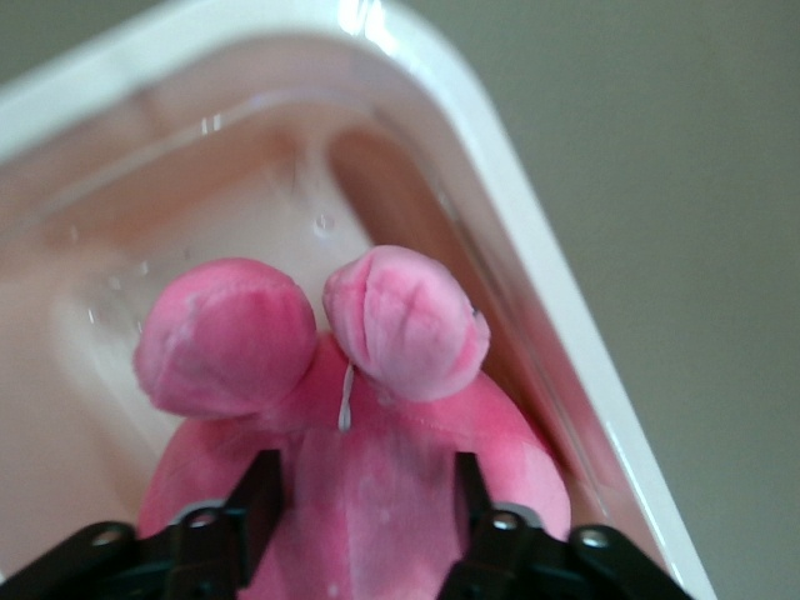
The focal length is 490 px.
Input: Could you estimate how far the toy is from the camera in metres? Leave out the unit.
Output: 0.166
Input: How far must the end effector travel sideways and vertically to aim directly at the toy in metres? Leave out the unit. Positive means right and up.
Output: (-0.001, 0.024)
